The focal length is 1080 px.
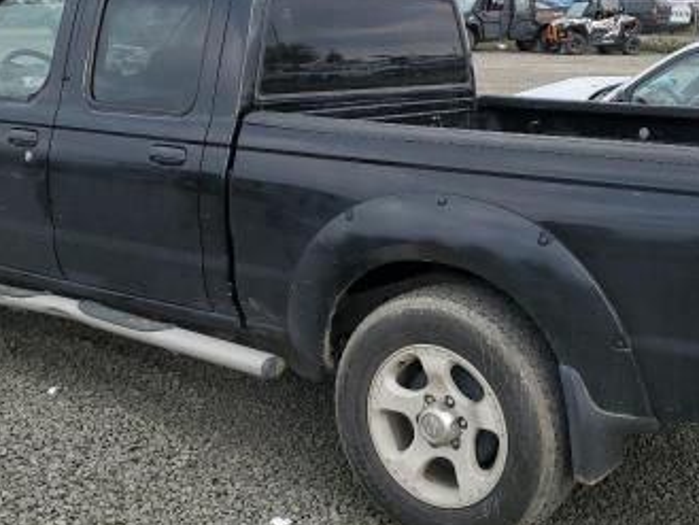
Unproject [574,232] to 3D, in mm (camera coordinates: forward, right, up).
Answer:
(2901, 610, 81)

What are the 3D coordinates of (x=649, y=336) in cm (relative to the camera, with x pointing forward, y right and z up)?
(284, 79, -20)

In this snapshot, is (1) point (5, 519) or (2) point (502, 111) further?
(2) point (502, 111)

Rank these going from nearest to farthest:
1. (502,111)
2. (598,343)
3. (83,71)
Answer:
(598,343), (83,71), (502,111)

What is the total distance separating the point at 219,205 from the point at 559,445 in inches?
55.3

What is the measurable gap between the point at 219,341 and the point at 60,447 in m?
0.78

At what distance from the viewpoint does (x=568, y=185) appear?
2.91 metres

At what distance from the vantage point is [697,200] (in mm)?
2697

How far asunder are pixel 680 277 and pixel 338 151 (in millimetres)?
1166

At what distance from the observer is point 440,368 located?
3250mm

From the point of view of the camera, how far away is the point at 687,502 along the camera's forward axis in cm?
368

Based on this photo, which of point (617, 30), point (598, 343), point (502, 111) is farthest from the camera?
point (617, 30)

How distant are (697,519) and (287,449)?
4.91ft

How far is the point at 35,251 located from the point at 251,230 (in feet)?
3.88

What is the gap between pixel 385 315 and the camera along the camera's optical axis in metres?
3.31

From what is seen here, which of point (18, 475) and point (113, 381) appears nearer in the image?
point (18, 475)

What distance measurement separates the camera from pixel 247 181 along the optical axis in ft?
11.8

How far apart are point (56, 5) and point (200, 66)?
910 millimetres

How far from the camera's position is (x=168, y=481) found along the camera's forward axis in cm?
385

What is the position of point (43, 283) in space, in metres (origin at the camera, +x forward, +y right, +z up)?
(4.42, -1.23, -0.08)

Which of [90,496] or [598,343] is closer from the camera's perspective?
[598,343]

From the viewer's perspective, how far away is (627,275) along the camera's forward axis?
2.83 m

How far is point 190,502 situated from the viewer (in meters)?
3.70
